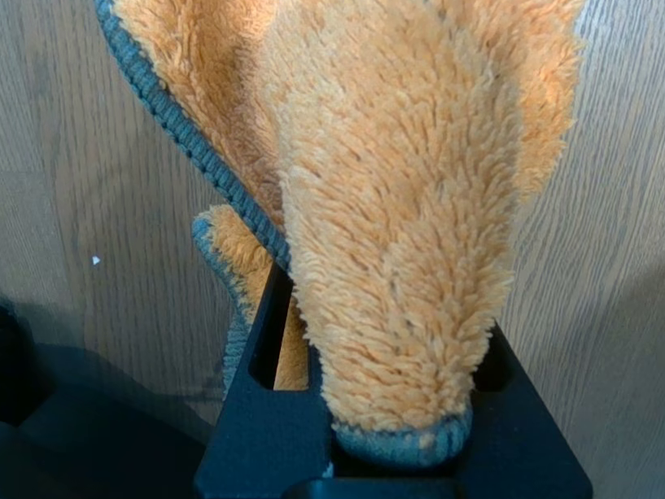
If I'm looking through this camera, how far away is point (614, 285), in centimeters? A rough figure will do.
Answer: 47 cm
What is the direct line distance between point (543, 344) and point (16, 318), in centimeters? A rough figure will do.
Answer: 51 cm
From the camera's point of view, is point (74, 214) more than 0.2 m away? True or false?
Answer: True
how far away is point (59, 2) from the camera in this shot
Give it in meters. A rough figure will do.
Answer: 0.37 m
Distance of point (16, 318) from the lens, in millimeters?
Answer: 504 mm
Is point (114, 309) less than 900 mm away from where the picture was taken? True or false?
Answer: True
